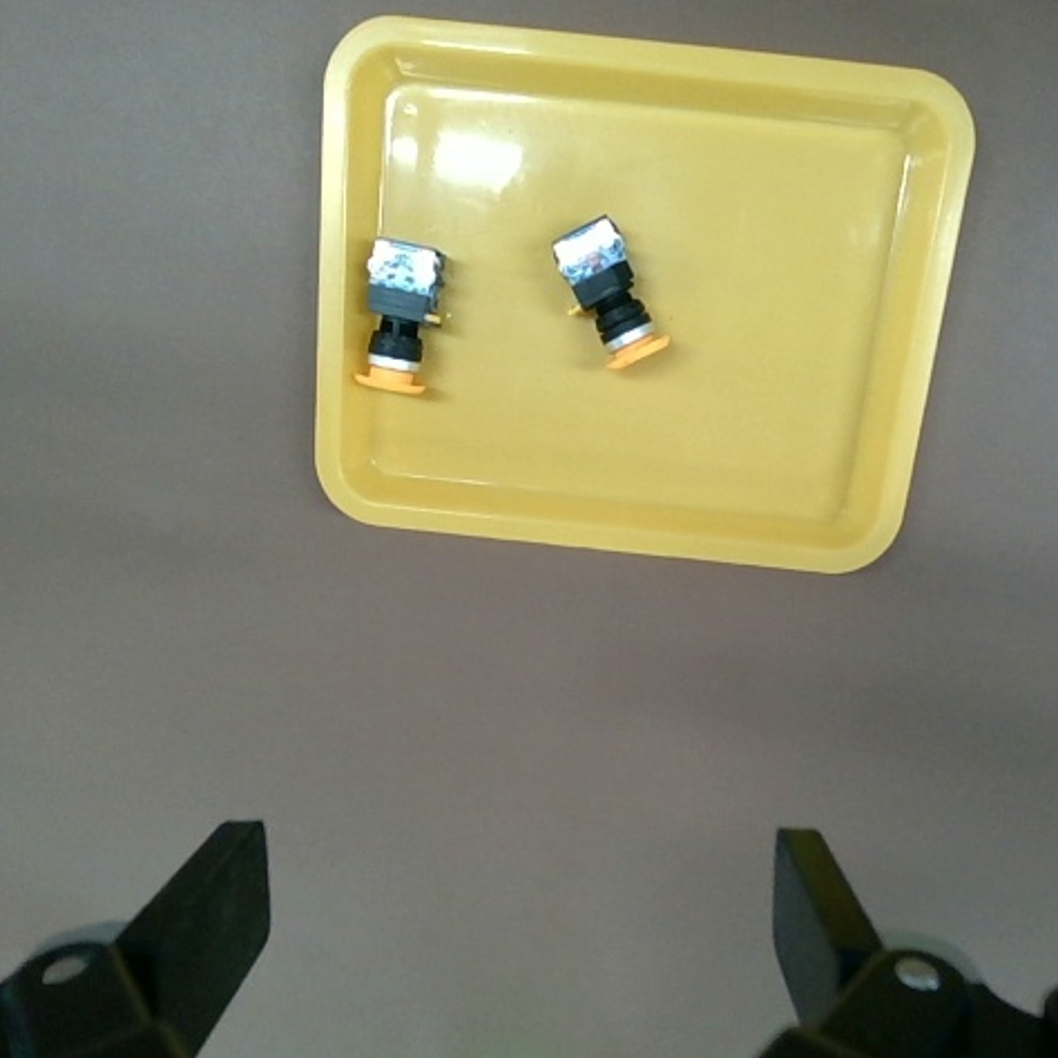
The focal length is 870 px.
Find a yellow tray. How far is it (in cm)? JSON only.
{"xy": [782, 193], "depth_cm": 47.0}
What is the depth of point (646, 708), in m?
0.550
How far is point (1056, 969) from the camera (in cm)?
58.8
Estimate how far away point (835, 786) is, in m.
0.559
